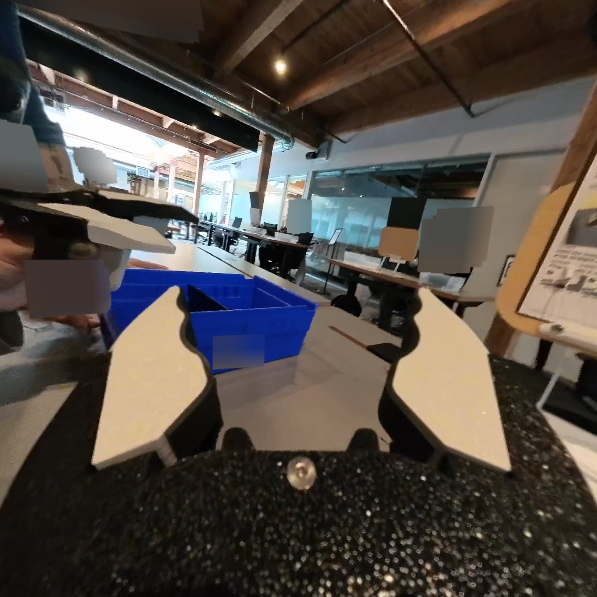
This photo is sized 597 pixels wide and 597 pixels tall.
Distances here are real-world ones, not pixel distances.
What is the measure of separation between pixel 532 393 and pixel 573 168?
1.783 metres

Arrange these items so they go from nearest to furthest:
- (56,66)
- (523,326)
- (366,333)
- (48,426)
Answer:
1. (48,426)
2. (523,326)
3. (366,333)
4. (56,66)

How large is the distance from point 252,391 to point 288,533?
1.030ft

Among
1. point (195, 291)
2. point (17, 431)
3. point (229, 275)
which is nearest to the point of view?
point (17, 431)

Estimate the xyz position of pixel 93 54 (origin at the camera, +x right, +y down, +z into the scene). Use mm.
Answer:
(-2862, -3399, 3490)

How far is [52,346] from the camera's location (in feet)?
1.119

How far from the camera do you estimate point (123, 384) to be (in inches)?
2.79

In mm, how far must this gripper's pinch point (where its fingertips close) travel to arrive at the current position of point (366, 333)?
570

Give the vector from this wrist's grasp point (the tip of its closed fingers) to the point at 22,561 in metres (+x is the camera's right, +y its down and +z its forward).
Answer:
(-0.046, 0.053, -0.102)

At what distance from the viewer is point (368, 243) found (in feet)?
16.119

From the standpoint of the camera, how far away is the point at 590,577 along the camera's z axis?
0.135 feet

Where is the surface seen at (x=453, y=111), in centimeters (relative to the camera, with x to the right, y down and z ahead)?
(222.9, -269.0, 360.2)

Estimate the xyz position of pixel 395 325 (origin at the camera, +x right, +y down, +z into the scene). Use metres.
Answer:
(1.138, 0.318, 2.924)

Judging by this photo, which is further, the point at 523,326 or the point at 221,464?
the point at 523,326

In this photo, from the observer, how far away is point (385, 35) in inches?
117.25

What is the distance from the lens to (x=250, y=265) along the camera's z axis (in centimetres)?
131.0

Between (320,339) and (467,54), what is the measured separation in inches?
177.71

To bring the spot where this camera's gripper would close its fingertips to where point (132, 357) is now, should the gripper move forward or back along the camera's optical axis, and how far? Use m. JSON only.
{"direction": "back", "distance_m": 0.065}

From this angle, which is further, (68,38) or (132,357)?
(68,38)

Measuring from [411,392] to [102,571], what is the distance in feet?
0.233

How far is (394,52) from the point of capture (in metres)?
2.894

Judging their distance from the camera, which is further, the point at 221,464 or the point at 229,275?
the point at 229,275

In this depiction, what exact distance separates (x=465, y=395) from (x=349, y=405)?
0.311 metres

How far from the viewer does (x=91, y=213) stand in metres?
0.188

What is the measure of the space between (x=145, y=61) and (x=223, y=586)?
202.58 inches

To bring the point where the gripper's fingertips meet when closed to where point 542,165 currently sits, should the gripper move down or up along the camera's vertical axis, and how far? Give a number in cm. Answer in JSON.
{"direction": "up", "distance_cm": 152.4}

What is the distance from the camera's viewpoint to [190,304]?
47.8cm
